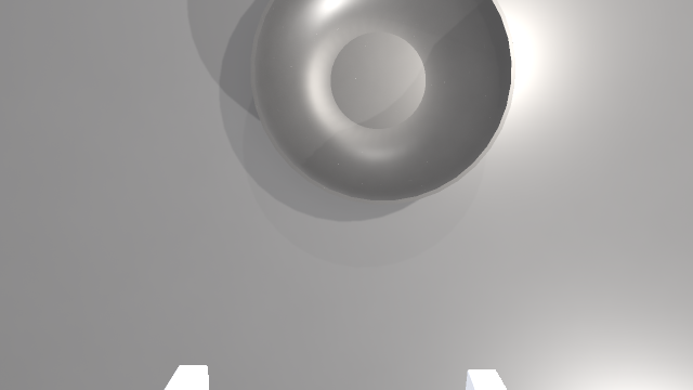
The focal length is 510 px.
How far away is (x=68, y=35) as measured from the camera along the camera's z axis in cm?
41.0

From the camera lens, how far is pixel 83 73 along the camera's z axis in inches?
16.26

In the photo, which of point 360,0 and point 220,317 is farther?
point 220,317

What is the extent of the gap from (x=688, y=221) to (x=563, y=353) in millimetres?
155

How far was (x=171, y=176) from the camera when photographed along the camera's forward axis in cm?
42.2

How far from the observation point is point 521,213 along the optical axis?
43.3 cm

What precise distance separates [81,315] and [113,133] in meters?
0.156

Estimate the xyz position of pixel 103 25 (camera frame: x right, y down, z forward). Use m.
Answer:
(-0.195, -0.136, 0.410)

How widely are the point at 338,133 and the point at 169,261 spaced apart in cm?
17.7

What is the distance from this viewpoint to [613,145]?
429 millimetres

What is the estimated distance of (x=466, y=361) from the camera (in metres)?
0.444

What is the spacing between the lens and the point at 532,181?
43.0 cm

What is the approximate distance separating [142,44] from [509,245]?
345 mm

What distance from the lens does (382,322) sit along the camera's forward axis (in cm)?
43.8

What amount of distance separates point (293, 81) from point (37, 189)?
0.230 metres

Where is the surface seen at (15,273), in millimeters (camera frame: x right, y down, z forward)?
(-276, 66, 427)

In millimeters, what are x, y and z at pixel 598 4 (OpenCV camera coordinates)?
(206, -155, 418)

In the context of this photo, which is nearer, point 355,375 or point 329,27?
point 329,27

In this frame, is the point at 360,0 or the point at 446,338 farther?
the point at 446,338

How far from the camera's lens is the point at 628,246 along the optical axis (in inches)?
17.22

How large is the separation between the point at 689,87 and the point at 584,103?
89mm
